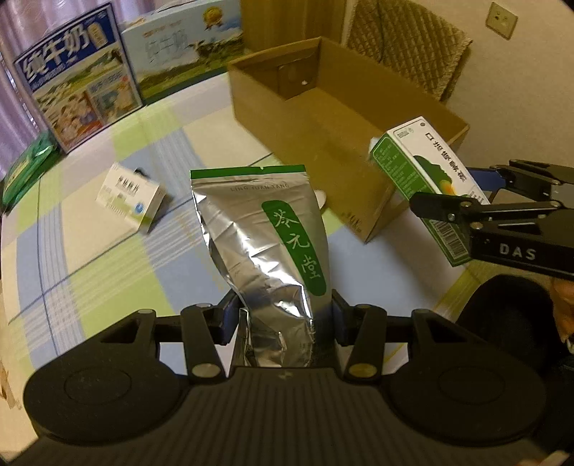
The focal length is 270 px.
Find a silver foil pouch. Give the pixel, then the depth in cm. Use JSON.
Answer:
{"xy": [262, 244], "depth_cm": 12.8}

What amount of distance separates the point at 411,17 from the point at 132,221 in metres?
0.900

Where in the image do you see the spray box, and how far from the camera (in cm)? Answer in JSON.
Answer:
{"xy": [423, 176], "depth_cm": 17.3}

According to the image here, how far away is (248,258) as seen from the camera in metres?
0.126

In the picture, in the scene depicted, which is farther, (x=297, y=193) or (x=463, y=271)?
(x=463, y=271)

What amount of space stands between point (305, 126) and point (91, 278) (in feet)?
1.222

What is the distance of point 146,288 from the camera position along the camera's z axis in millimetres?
321

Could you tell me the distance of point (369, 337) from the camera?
76mm

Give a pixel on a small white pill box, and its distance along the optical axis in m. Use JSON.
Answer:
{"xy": [131, 195], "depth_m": 0.349}

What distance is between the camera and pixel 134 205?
345 mm

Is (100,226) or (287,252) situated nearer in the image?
(287,252)

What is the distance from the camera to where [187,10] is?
388 mm

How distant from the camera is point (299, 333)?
0.116m

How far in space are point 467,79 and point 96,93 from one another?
3.259 feet

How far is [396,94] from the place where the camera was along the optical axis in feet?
1.269

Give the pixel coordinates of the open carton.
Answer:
[323, 118]

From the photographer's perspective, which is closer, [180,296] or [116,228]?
[180,296]

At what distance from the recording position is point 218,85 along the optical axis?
0.546m

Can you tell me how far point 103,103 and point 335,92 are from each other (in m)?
0.506

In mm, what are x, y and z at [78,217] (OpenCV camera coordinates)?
(-368, -21, 371)

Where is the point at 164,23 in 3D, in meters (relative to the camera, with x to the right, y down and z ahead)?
(-0.246, -0.420, 0.383)
